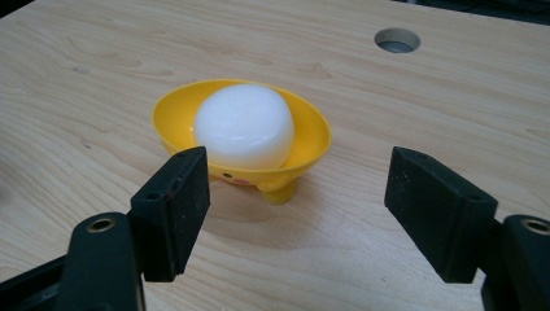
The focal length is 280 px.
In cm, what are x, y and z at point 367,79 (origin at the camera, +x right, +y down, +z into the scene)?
(9.5, -7.8, 28.4)

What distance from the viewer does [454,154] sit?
22.5 centimetres

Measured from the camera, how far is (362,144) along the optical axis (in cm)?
23.7

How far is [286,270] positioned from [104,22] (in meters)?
0.418

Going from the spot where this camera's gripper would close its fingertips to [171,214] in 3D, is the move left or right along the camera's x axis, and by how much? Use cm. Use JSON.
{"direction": "left", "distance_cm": 3.5}

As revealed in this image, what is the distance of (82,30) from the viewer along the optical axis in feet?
1.267

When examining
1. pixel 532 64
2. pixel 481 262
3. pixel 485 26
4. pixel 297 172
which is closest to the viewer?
pixel 481 262

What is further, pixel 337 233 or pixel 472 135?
pixel 472 135

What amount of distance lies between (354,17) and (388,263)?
30.2cm

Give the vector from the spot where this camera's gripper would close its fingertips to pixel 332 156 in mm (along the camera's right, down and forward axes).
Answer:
(40, -8, 120)

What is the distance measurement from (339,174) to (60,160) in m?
0.247

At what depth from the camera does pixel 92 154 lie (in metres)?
0.253

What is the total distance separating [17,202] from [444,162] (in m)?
0.348

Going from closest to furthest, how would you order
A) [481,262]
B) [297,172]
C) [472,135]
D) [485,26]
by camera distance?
[481,262], [297,172], [472,135], [485,26]

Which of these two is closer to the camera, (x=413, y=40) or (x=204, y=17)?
(x=413, y=40)

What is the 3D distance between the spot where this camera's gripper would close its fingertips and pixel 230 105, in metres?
0.089

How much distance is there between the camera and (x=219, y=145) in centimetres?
16.9

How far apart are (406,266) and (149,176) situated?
20.4 cm

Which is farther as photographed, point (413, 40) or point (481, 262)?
point (413, 40)

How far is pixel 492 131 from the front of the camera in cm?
23.6

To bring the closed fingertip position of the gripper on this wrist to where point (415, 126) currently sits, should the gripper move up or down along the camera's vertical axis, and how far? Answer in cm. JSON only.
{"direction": "up", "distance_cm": 3.4}

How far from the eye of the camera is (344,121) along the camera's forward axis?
25.4cm

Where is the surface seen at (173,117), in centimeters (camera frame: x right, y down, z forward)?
(-7.5, -2.9, 21.0)

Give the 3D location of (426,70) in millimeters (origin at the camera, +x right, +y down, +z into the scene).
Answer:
(156, -88, 287)

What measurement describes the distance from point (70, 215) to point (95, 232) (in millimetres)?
198

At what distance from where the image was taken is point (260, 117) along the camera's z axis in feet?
0.575

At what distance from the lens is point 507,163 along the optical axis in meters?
0.217
